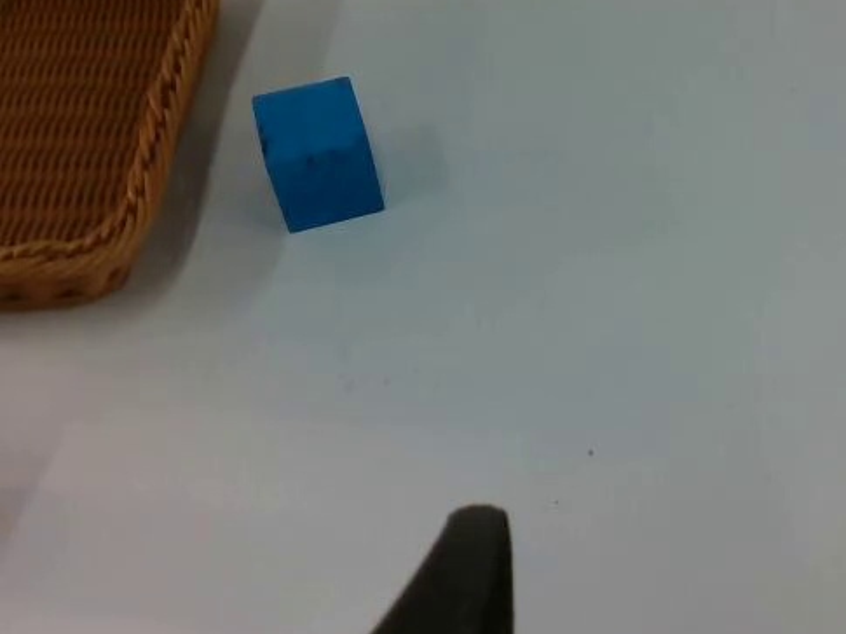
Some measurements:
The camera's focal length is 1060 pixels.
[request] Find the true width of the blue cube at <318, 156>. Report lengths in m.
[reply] Close to 0.049 m.
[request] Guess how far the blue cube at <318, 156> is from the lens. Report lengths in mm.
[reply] Depth: 500 mm.
